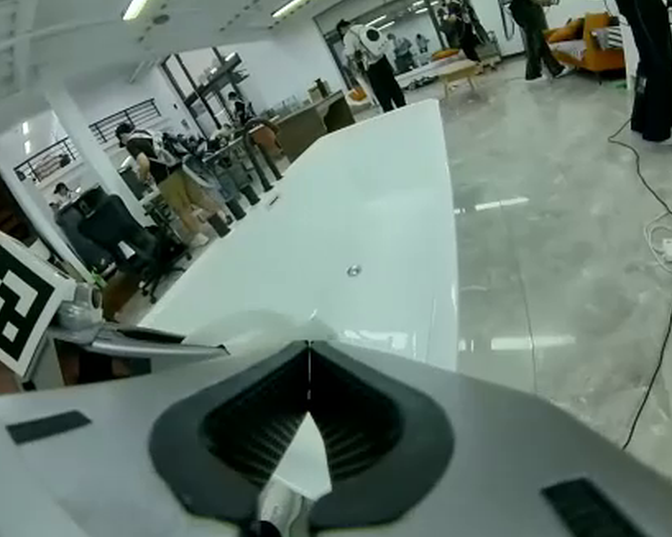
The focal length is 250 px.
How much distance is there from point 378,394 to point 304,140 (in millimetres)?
2009

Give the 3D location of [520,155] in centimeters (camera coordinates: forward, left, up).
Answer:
(130.7, -121.0, 67.1)

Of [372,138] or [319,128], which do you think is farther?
[319,128]

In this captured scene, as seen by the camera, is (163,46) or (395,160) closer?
(395,160)

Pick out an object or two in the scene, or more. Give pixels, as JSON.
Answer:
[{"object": "tub", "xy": [363, 234]}]

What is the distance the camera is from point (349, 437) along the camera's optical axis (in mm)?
89

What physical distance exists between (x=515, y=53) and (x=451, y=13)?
5.065 feet

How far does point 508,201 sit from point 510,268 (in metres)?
0.46

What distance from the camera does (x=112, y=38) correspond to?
142.3 centimetres

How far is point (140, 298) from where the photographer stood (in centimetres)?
214.4

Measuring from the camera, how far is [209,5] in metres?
1.92

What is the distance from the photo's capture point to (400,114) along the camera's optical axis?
3.477ft

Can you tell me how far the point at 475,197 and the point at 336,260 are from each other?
847mm

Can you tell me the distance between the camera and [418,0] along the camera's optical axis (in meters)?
2.83

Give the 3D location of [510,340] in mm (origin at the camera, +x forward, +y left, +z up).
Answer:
(718, -547, -246)

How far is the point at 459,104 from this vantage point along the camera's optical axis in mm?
2397

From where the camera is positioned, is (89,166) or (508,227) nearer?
(508,227)

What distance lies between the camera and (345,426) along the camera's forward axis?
0.09 meters
